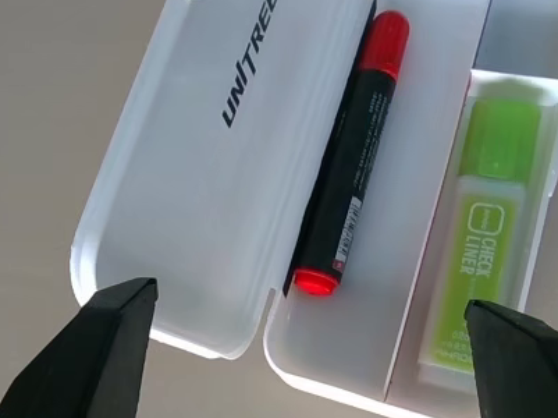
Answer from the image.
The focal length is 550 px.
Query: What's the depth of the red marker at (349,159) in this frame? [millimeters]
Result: Depth: 217 millimeters.
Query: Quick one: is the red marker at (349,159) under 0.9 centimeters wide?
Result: No
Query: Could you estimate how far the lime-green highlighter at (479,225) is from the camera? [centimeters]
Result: 20.2 centimeters from the camera.
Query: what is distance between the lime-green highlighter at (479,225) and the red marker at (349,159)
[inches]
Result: Approximately 2.2 inches.
